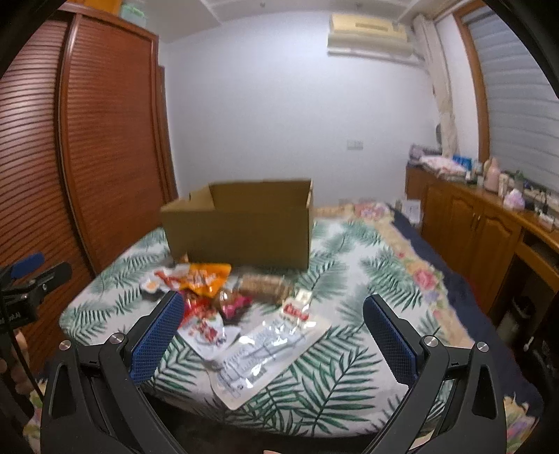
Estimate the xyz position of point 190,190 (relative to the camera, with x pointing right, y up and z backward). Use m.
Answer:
(-0.956, 0.485, -2.323)

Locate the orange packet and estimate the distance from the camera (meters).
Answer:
(203, 276), 0.317 meters

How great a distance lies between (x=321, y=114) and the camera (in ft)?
6.044

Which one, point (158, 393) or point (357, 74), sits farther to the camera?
point (357, 74)

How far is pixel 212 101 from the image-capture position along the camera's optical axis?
1.880 metres

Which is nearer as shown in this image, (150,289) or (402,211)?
(150,289)

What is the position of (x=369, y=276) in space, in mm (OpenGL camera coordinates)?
(172, -80, -356)

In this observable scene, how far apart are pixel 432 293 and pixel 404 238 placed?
1.491 feet

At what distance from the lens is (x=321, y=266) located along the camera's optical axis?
0.400 metres

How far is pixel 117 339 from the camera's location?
61mm

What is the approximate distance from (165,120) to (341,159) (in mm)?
1918

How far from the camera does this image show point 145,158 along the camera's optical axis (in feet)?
3.443

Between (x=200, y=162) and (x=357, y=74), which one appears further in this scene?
(x=200, y=162)

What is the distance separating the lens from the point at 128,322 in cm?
27.1

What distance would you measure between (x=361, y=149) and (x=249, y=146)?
1.138m

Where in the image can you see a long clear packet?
(269, 353)

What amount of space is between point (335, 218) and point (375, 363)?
1168 mm

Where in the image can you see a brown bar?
[266, 285]

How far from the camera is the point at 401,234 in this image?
3.373 feet

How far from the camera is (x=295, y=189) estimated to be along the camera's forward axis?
22.22 inches
